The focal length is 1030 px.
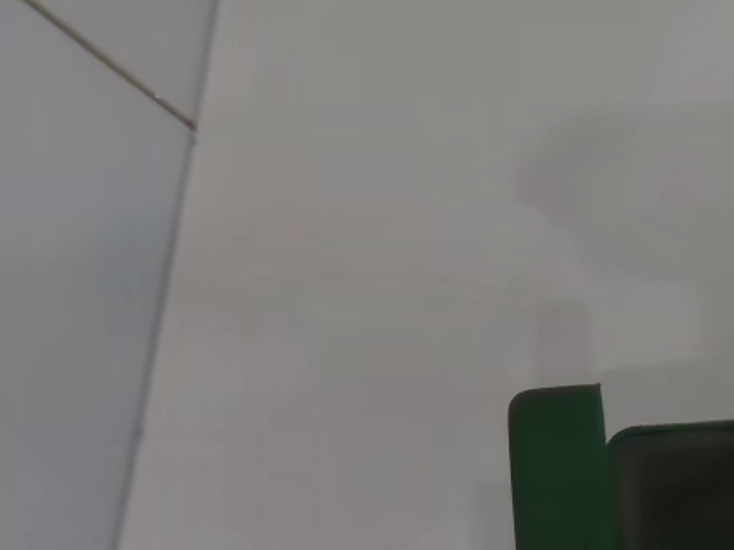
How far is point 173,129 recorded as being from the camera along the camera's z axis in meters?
0.43

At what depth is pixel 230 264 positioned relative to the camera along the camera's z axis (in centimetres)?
42.3

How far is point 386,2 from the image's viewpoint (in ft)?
1.43

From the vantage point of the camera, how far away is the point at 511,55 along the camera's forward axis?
39.1cm

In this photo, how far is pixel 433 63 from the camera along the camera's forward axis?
40.9cm

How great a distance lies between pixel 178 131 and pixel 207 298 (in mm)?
73

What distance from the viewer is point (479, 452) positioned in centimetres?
33.7

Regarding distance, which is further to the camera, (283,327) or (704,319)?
(283,327)

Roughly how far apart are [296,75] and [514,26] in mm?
99

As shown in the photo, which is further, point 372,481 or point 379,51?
point 379,51

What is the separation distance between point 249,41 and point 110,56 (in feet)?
0.27

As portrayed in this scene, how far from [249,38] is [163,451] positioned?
0.19m

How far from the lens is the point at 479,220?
0.37 m

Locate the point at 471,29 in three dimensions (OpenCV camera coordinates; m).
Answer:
(0.040, -0.095, 0.406)

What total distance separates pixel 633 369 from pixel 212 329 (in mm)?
171

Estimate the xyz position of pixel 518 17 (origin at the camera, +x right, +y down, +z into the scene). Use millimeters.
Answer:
(57, -97, 396)

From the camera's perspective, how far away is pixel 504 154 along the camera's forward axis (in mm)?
376

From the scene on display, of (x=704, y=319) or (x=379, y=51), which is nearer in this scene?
(x=704, y=319)

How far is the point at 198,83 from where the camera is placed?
449 mm

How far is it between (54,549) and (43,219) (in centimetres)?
11.7

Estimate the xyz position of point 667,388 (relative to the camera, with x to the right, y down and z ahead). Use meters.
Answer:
(0.090, 0.034, 0.317)
